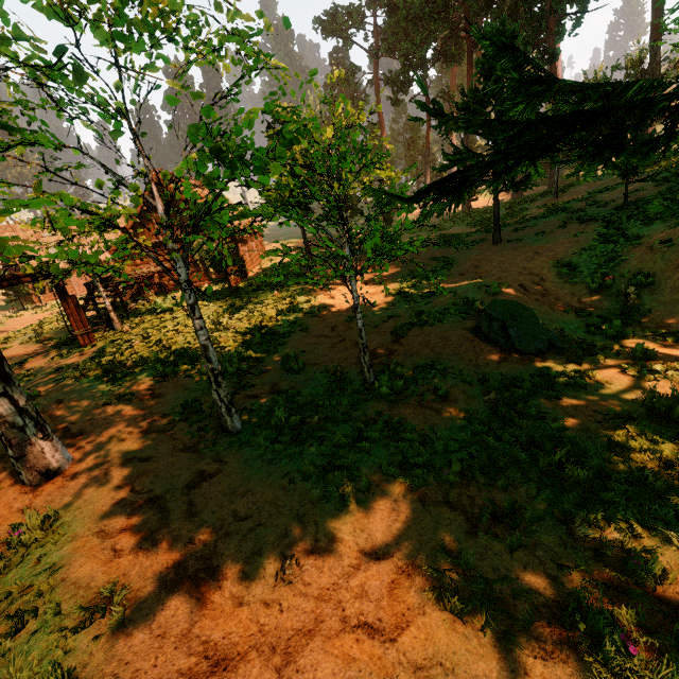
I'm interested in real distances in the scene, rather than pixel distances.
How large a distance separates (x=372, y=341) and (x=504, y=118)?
11922mm

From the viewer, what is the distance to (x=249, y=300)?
16.8 m

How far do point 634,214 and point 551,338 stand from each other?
8.49 m

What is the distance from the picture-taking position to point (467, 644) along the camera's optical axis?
3.34 meters

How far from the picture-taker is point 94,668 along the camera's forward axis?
3.32 metres

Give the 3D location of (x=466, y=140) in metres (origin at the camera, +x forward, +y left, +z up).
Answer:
(32.12, -12.00, 18.82)

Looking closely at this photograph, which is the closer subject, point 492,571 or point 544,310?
point 492,571

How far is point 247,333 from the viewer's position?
13.1 m

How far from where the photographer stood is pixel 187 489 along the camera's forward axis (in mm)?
5777

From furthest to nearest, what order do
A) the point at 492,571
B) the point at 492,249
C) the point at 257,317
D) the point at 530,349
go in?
the point at 492,249 → the point at 257,317 → the point at 530,349 → the point at 492,571

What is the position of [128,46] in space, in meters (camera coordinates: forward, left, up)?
(4.62, 2.86, 3.99)

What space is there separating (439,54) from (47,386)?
4096 cm

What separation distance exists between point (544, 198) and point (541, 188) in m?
16.0

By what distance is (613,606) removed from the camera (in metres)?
3.41

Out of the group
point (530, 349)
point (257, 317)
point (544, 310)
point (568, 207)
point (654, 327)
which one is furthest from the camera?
point (568, 207)

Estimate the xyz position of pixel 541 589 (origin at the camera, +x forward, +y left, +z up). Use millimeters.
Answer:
(3707, -2207, -2728)

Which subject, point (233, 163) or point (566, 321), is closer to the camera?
point (233, 163)

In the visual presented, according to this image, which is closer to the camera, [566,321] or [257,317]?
[566,321]

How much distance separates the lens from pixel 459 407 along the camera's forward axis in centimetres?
678

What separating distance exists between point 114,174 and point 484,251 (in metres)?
14.7

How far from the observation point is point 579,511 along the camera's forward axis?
14.3ft

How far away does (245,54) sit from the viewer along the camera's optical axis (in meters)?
3.17

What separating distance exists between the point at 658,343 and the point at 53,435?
13672mm
